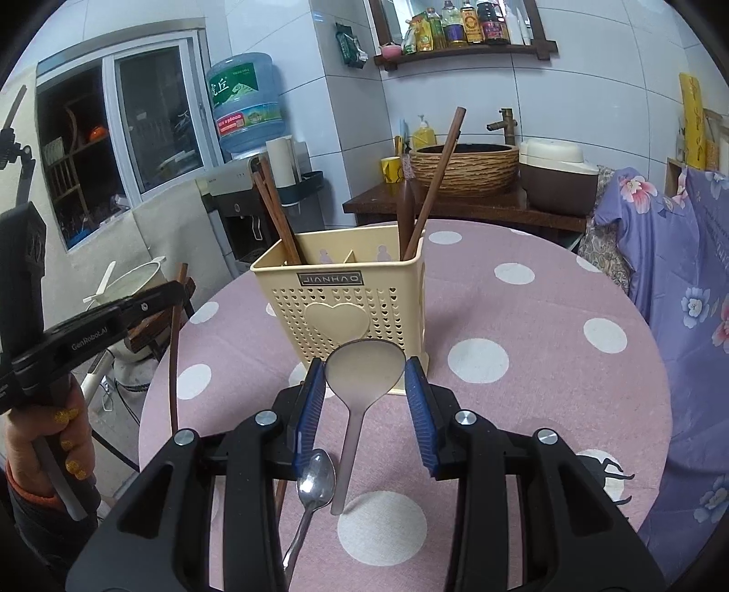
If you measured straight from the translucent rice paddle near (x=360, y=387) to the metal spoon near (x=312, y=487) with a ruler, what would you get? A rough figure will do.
about 5in

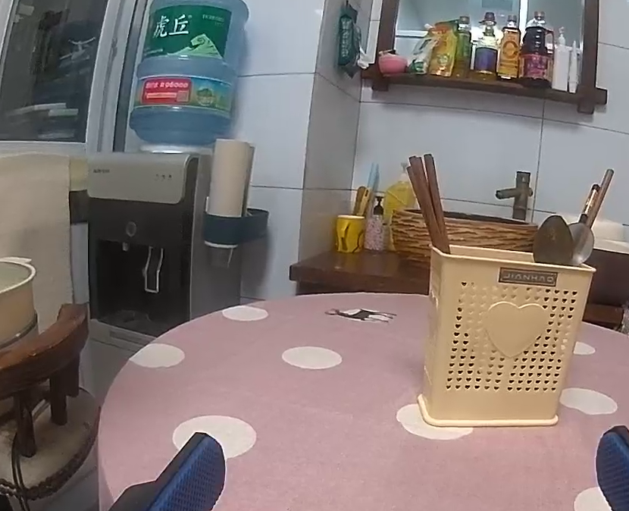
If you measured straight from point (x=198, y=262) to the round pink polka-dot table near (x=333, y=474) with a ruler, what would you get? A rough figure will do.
about 31in

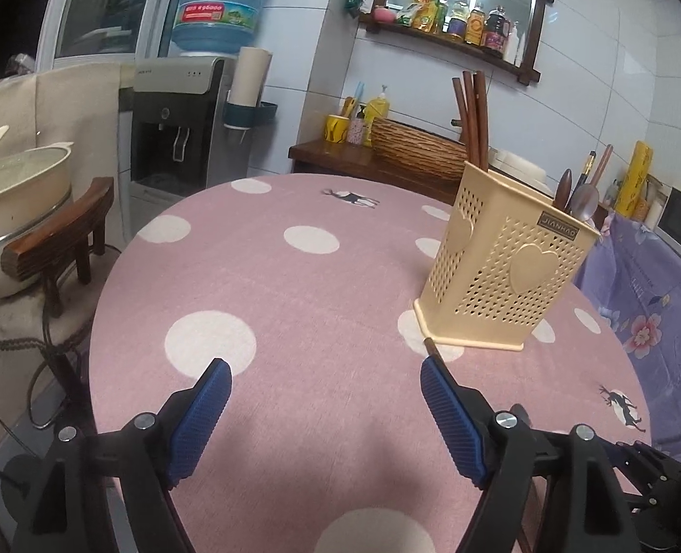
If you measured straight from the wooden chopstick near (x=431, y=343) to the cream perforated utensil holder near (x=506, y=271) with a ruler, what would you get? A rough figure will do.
about 4in

